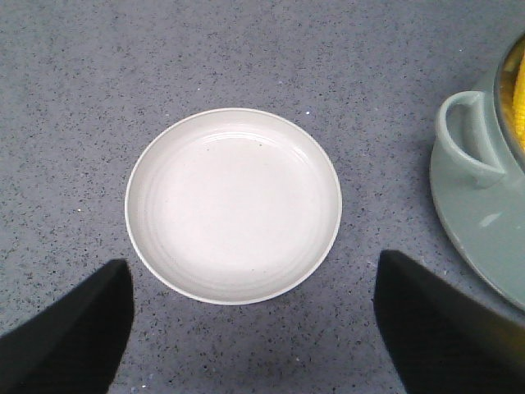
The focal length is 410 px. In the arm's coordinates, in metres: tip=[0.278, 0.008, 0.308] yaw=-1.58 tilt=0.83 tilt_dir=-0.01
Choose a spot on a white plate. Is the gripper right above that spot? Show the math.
White plate: pixel (234, 204)
Going straight down, the gripper lands at: (247, 346)
Gap right in the image ≈ -0.013 m
Gap up in the image ≈ 0.123 m
Image right, in the arm's axes = (cos(yaw), sin(yaw)) = (cos(-1.58), sin(-1.58)) = (-0.009, -1.000)
Image up, in the arm's axes = (-sin(yaw), cos(yaw)) = (1.000, -0.009)
Move = gap right × image right + gap up × image up = -0.013 × (-0.009, -1.000) + 0.123 × (1.000, -0.009) = (0.123, 0.012) m
Target = tip + move = (0.278, 0.008) + (0.123, 0.012) = (0.401, 0.020) m
Distance to move = √(0.123² + 0.012²) = 0.124 m
Lined up (within 0.02 m)? 0.124 ≥ 0.02, so no
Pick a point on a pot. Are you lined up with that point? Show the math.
Pot: pixel (478, 156)
Going straight down, the gripper lands at: (247, 346)
Gap right in the image ≈ 0.164 m
Gap up in the image ≈ 0.120 m
Image right, in the arm's axes = (cos(yaw), sin(yaw)) = (cos(-1.58), sin(-1.58)) = (-0.009, -1.000)
Image up, in the arm's axes = (-sin(yaw), cos(yaw)) = (1.000, -0.009)
Move = gap right × image right + gap up × image up = 0.164 × (-0.009, -1.000) + 0.120 × (1.000, -0.009) = (0.119, -0.165) m
Target = tip + move = (0.278, 0.008) + (0.119, -0.165) = (0.397, -0.157) m
Distance to move = √(0.119² + (-0.165)²) = 0.203 m
Lined up (within 0.02 m)? 0.203 ≥ 0.02, so no
